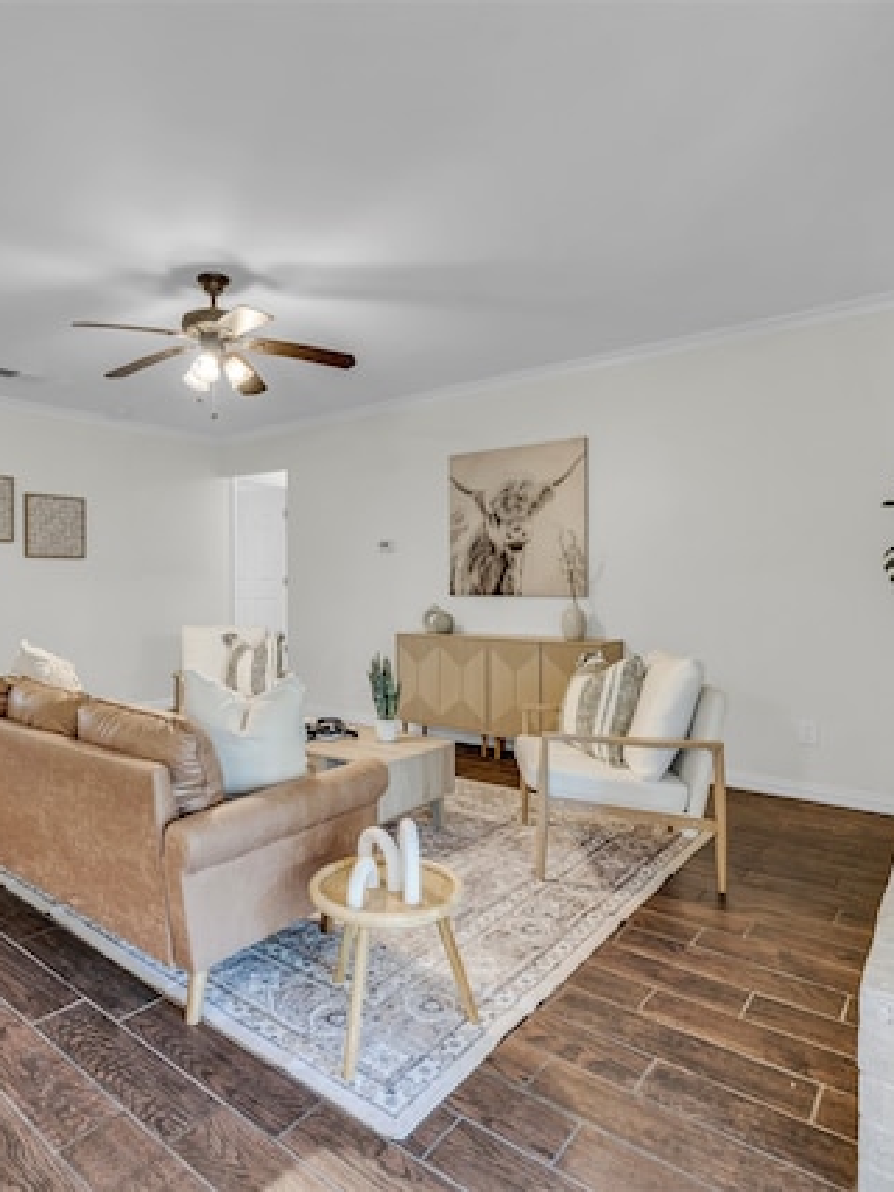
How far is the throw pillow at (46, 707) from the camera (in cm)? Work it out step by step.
Opposite edges: (8, 697), (78, 715)
Actual span ≈ 25.6 cm
Apparent span = √((78 - 8)² + (715 - 697)²) = 72 px
Focal length ≈ 750 px
Depth = focal length · actual span / apparent span = 750 · 25.6 / 72 = 266.7 cm
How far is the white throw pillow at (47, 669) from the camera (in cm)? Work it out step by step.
Opposite edges: (12, 663), (83, 685)
Actual span ≈ 31.2 cm
Apparent span = √((83 - 12)² + (685 - 663)²) = 74 px
Depth = focal length · actual span / apparent span = 750 · 31.2 / 74 = 316.2 cm
